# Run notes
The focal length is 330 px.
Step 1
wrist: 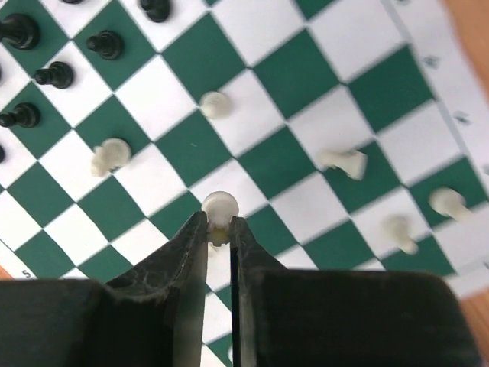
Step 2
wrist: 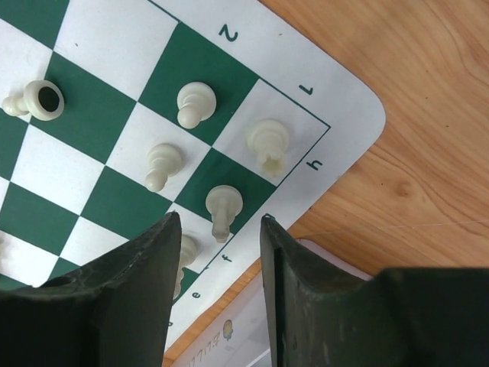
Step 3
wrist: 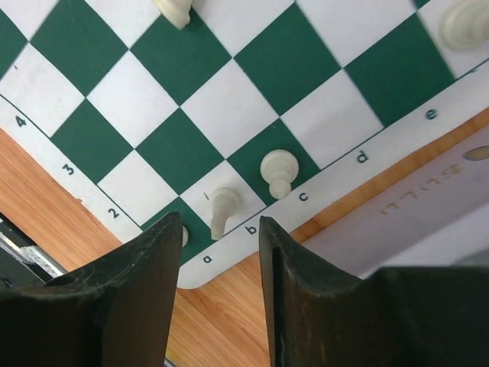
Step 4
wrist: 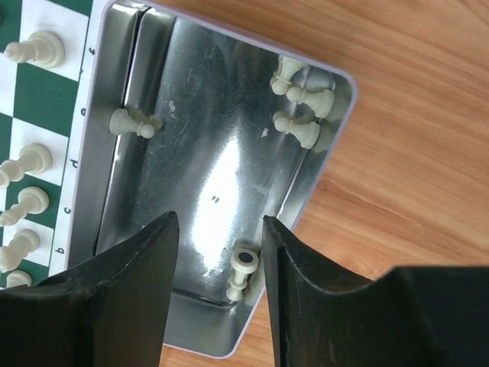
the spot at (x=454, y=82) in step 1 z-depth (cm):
18
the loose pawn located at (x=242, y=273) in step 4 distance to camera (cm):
23
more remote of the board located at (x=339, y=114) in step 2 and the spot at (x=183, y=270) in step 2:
spot at (x=183, y=270) in step 2
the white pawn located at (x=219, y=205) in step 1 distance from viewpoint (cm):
16
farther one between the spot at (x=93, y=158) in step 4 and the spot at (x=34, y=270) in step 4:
spot at (x=34, y=270) in step 4
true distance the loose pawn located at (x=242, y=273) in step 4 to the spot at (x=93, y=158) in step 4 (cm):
12
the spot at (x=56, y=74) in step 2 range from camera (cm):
13
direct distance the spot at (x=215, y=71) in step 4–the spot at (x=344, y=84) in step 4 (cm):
7
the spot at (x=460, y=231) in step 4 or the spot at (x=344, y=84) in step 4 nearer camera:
spot at (x=344, y=84) in step 4
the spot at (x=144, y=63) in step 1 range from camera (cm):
19
